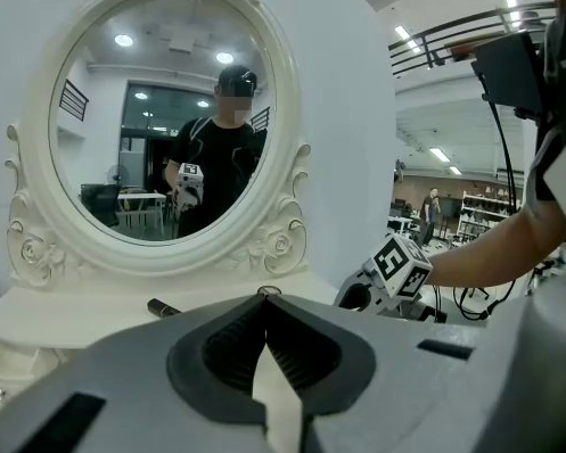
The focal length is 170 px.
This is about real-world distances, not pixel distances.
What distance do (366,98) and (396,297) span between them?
0.600 metres

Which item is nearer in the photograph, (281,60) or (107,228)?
(107,228)

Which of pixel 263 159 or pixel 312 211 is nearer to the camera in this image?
pixel 263 159

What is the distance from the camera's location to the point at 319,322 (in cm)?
7.2

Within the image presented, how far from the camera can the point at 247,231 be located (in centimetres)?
33.2

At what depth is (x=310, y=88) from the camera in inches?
13.70

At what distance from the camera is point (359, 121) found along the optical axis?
1.562 ft

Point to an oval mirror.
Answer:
(162, 116)

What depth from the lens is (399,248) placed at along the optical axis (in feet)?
0.819

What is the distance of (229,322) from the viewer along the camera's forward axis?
0.067 meters

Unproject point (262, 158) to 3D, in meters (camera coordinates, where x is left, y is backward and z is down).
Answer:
(0.041, -0.341, -0.142)

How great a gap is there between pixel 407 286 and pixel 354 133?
447 millimetres

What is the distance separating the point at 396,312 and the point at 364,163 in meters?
0.454

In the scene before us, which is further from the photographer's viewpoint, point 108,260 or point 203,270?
point 203,270

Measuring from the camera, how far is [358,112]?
1.527 ft

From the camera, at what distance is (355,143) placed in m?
0.488

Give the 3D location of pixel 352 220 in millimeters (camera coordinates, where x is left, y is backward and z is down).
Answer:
(-233, -565, -19)

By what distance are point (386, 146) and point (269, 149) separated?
0.538m
